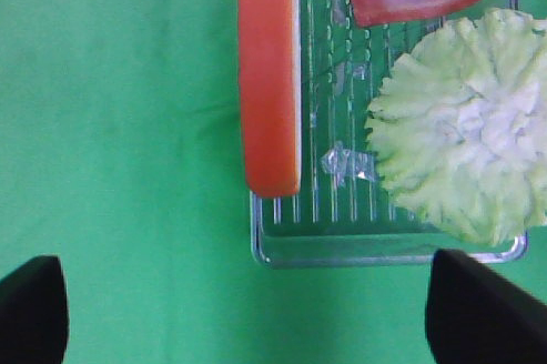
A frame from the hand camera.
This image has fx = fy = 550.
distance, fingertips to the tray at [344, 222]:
20 centimeters
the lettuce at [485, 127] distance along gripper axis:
16 centimeters
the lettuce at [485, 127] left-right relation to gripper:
right
